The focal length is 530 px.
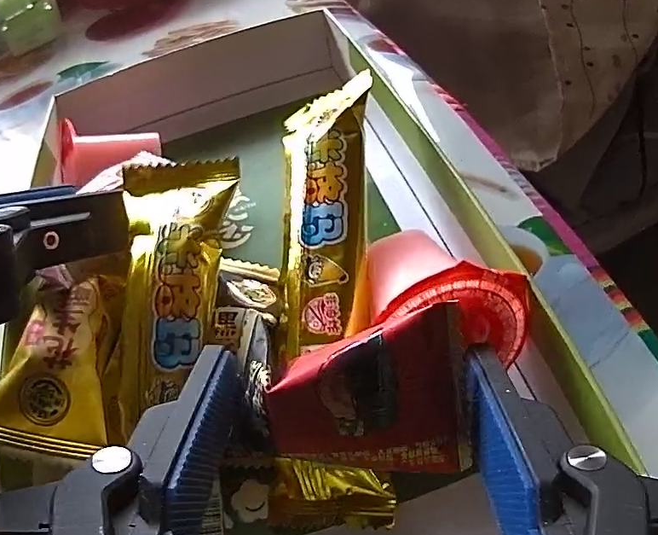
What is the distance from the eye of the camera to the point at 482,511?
0.403 feet

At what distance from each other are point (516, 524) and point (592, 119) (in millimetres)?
520

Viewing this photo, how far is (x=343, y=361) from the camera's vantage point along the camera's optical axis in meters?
0.112

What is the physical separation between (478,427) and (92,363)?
99mm

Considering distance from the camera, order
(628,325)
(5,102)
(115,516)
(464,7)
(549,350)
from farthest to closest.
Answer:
(464,7)
(5,102)
(628,325)
(549,350)
(115,516)

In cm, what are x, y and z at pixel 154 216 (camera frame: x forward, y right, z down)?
(14.4, -5.0, -1.4)

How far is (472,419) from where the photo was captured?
4.11 inches

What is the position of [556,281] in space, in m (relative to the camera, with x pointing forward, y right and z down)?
(0.166, 0.077, 0.006)

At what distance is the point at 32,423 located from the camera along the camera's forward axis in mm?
118

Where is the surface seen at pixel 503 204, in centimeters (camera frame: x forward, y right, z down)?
(19.1, 6.6, -2.3)

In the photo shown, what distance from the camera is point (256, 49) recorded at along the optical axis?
0.244 meters

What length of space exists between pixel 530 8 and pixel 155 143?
0.461m

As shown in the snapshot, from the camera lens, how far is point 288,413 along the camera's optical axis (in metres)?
0.115

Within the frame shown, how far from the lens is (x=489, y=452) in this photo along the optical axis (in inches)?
3.67

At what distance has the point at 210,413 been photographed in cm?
9.9

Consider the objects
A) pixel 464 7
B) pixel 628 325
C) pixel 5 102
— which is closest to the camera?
pixel 628 325

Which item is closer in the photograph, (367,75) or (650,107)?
(367,75)

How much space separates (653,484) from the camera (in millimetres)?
71

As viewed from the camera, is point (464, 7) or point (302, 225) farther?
point (464, 7)

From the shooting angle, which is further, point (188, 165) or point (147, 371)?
point (188, 165)

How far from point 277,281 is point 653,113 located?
0.626m

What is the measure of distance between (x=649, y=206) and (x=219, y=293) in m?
0.648

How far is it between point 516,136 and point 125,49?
1.323 ft
